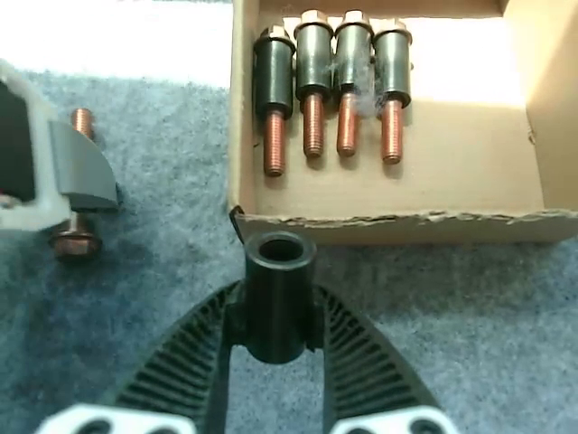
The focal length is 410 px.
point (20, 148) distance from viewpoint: 120 millimeters.
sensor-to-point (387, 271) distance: 183 millimeters.
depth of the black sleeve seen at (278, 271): 102 millimeters.
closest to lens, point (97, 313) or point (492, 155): Point (97, 313).
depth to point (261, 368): 168 millimeters.
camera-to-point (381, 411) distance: 79 millimeters.
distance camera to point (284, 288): 105 millimeters.
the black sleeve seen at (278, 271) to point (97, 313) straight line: 108 millimeters.
